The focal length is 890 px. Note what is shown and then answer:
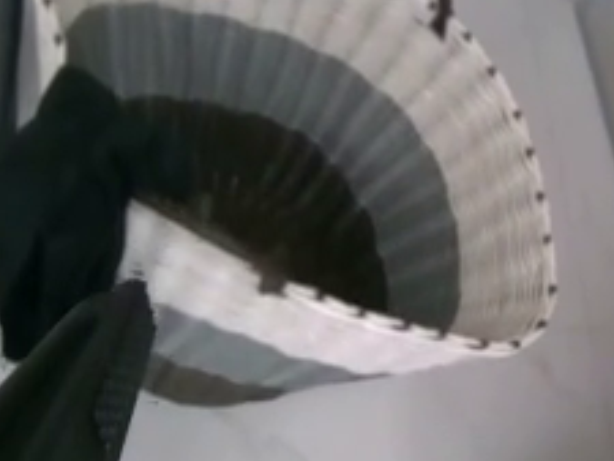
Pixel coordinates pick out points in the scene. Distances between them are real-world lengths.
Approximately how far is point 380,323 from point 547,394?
0.645 meters

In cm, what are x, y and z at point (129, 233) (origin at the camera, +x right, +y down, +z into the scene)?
(-12.8, 0.3, 67.7)

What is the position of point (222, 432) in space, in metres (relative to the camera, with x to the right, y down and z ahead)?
(-0.099, 0.242, 1.066)

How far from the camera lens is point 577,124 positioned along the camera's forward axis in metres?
1.468

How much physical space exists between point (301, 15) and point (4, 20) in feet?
0.887

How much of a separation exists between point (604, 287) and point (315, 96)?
0.634 m

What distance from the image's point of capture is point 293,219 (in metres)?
1.097

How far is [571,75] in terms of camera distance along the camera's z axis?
1.505 meters

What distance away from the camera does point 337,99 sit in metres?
0.965

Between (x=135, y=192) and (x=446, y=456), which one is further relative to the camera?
(x=446, y=456)

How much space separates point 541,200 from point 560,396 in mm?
554

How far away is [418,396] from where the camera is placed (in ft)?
3.850

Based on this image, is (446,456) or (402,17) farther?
(446,456)

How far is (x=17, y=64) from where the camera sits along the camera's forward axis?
944 millimetres

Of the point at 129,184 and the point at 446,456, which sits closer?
the point at 129,184

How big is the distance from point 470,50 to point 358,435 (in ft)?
1.750

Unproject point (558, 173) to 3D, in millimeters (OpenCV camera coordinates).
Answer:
(405, -93, 1414)

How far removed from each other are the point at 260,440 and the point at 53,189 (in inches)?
21.19

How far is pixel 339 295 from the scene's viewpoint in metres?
1.077

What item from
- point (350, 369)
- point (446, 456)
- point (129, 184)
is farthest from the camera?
point (446, 456)

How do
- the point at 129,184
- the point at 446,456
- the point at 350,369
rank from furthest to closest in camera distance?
the point at 446,456, the point at 350,369, the point at 129,184

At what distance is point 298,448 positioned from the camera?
3.579ft

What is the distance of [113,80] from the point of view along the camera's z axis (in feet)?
3.207
